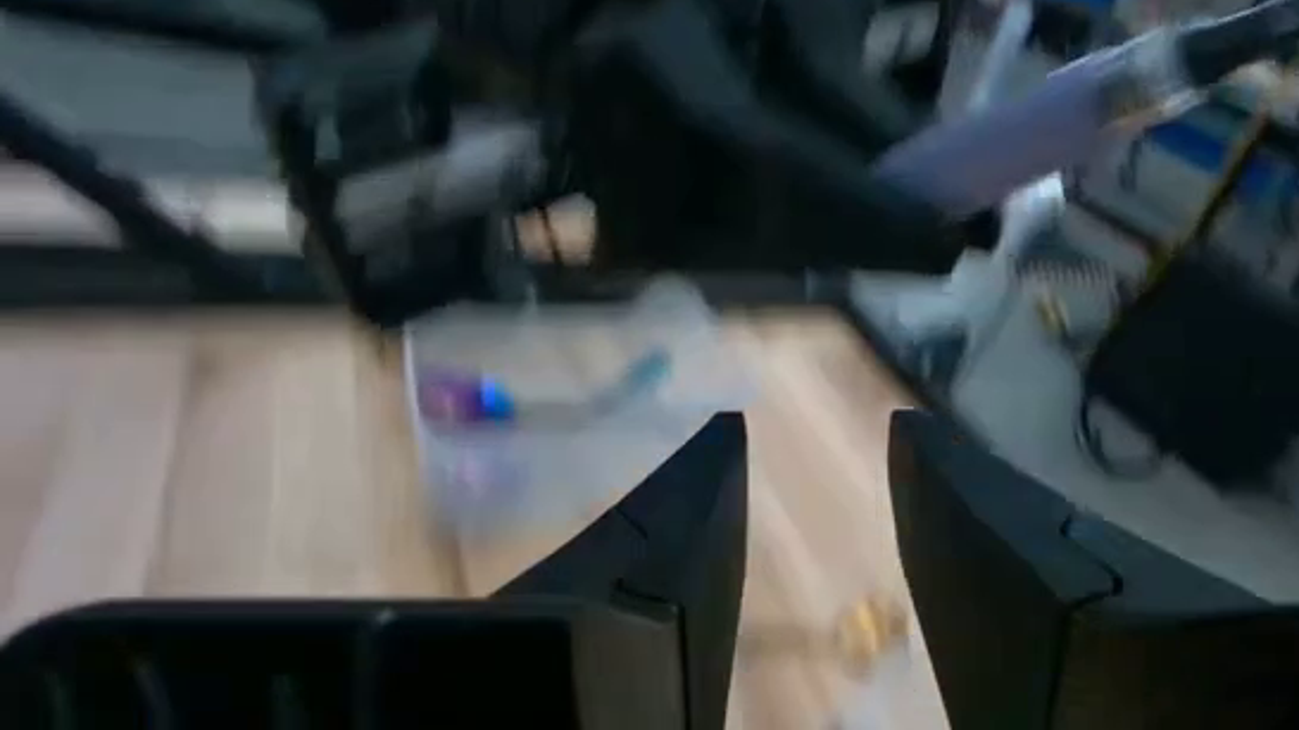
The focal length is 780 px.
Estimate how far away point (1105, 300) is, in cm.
334.4
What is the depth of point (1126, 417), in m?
2.397
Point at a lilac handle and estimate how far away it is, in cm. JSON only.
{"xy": [976, 158], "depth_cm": 13.6}
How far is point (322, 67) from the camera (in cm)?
13.2
